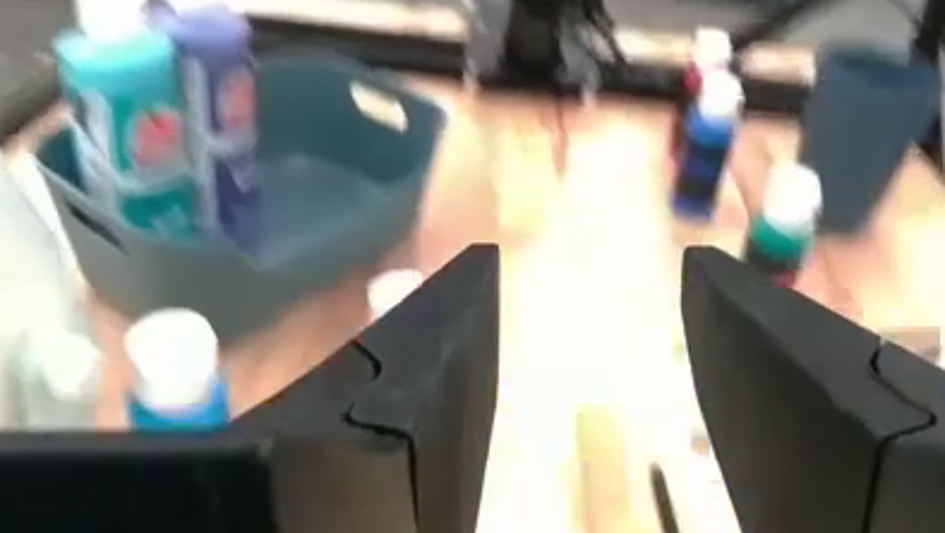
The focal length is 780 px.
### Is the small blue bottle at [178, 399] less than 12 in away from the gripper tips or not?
yes

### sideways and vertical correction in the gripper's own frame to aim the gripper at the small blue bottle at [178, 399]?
left by 5.0 in, down by 4.4 in

